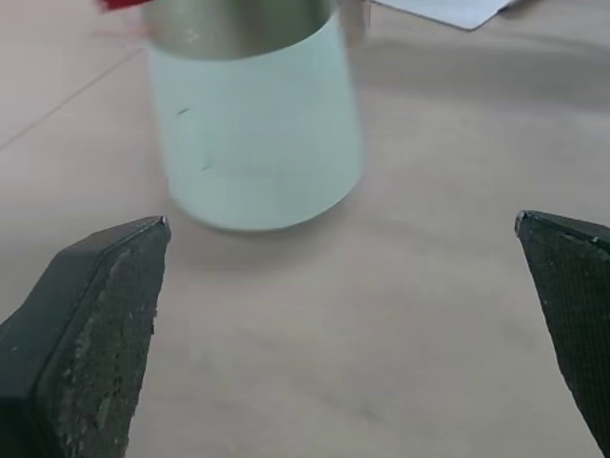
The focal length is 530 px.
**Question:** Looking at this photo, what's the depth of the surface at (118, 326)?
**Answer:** 7.5 centimeters

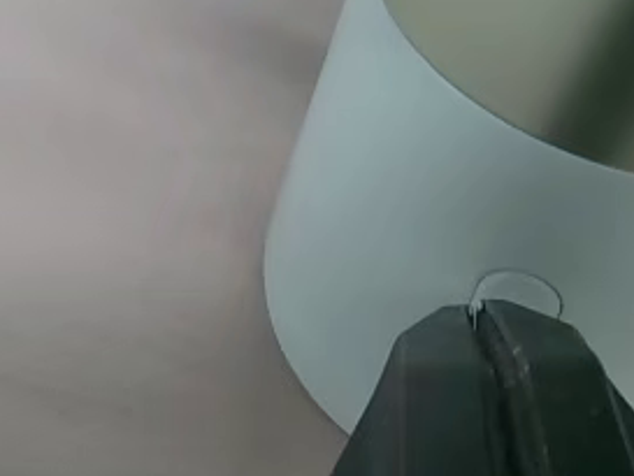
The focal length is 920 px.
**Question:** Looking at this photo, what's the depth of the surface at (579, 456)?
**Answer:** 6.4 centimeters

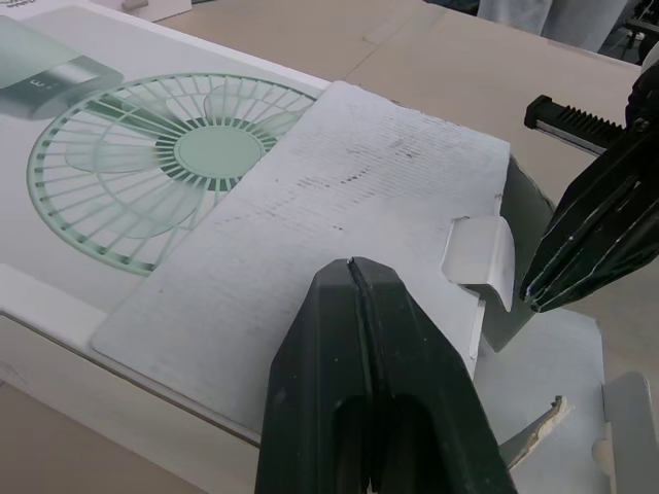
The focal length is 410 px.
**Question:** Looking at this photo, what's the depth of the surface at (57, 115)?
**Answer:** 13.6 centimeters

